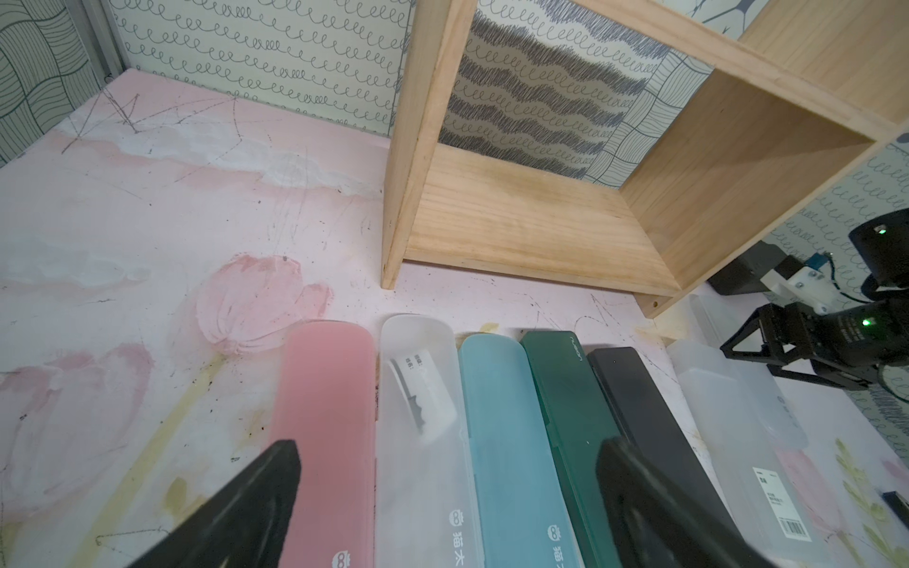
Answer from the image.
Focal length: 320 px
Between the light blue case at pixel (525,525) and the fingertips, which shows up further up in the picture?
the fingertips
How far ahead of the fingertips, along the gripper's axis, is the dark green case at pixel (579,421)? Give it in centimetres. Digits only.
14.9
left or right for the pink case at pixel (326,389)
left
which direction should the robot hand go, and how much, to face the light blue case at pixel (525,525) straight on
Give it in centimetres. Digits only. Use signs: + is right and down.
[5.9, 18.0]
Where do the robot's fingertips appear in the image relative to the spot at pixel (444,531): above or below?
above
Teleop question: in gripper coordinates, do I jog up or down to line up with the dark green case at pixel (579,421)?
down
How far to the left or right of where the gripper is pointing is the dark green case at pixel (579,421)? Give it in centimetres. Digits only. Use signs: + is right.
12.4
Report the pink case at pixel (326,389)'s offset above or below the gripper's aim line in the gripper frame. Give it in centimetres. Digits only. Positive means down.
10.5
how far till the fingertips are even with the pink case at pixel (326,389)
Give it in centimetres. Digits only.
12.9
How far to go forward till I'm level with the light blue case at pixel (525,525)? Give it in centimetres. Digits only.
7.4
